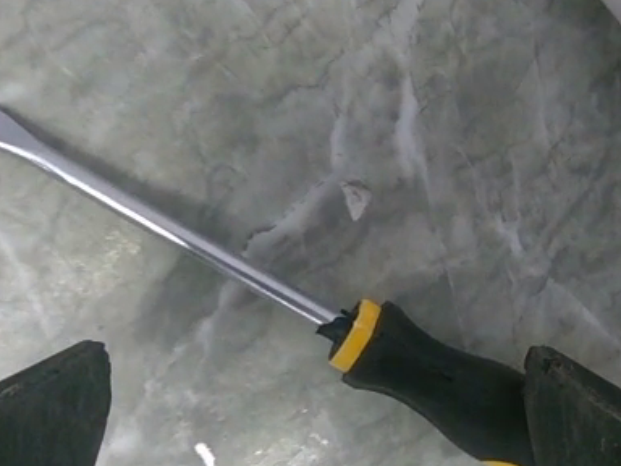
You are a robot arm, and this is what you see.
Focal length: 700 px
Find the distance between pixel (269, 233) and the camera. 16.3 cm.
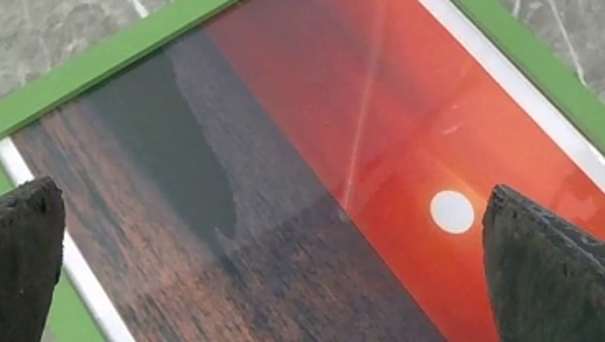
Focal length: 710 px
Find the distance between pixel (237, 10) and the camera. 46.4 cm.
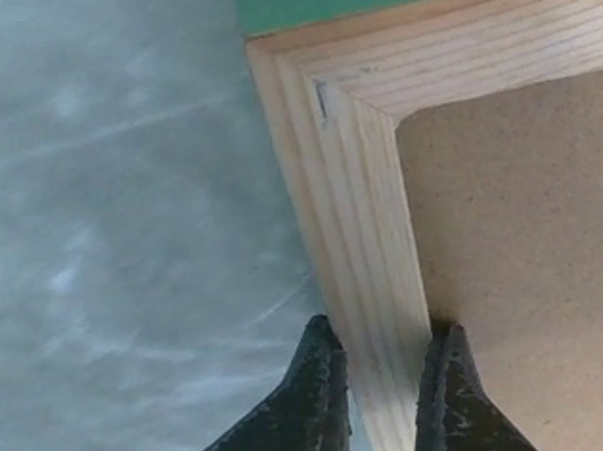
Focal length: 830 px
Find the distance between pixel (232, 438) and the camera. 9.4 cm.
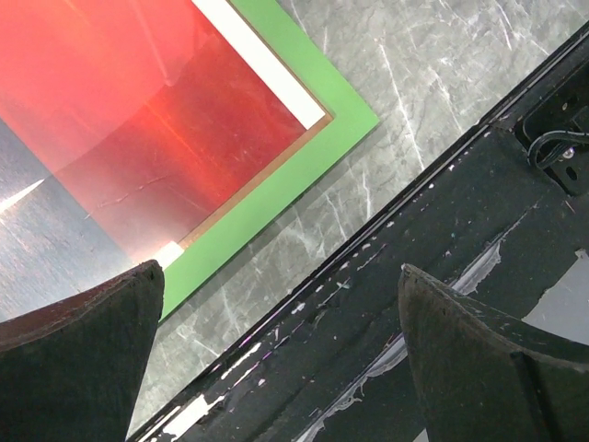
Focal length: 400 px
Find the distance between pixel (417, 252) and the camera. 26.9 cm.
